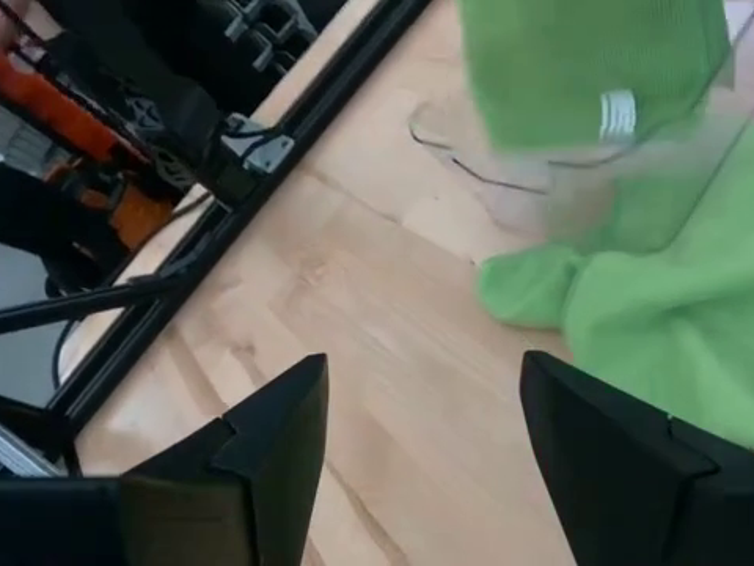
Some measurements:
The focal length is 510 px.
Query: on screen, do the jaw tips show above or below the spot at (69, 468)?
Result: Above.
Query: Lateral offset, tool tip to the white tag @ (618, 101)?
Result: Right: 126 mm.
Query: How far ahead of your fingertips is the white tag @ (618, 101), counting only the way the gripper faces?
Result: Approx. 205 mm.
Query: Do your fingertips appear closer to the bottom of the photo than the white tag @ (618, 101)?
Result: Yes.
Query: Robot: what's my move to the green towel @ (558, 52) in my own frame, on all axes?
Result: Right: 94 mm, up: 80 mm, forward: 222 mm.
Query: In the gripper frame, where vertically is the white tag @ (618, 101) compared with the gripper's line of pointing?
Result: Up: 54 mm.
